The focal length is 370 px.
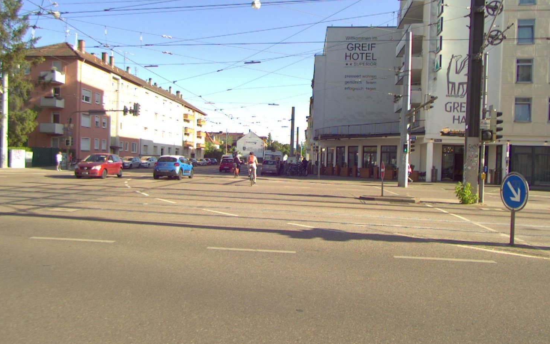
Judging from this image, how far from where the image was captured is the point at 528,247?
20.8 ft

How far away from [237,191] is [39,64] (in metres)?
39.1

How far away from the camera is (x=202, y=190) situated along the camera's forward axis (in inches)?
538

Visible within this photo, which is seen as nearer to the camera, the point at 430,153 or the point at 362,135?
the point at 430,153

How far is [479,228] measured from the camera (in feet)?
26.6

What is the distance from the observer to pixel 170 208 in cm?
918

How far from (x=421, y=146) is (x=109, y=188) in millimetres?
28120

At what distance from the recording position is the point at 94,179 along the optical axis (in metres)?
17.0

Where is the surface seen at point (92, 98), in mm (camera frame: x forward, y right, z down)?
(44283, -22484, -8626)

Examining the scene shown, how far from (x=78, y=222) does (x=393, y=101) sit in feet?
117

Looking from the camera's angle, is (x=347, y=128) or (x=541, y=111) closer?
(x=541, y=111)

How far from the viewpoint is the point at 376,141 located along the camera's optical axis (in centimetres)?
3627

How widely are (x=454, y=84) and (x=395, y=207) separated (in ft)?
73.6

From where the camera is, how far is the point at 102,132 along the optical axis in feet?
154

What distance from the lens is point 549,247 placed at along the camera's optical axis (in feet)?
21.1

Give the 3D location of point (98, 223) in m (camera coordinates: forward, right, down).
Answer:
(7.08, -3.44, 0.95)

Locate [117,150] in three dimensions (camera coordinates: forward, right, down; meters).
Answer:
(51.05, -22.18, -2.88)

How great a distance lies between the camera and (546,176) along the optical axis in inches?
1158

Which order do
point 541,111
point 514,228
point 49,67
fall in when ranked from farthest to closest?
point 49,67, point 541,111, point 514,228

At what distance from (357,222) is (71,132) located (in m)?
41.5

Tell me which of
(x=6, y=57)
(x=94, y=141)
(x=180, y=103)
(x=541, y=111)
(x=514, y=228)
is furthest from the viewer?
(x=180, y=103)

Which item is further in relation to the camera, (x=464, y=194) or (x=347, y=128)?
(x=347, y=128)

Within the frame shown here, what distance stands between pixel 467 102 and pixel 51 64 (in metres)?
41.6
